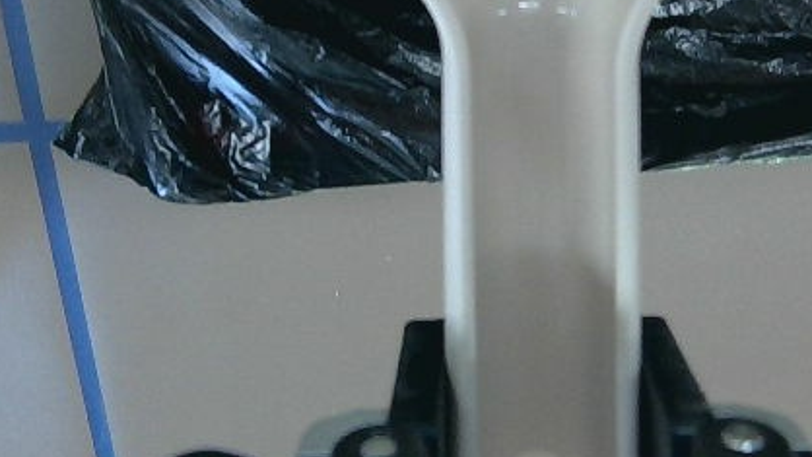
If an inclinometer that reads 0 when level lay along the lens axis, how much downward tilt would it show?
65 degrees
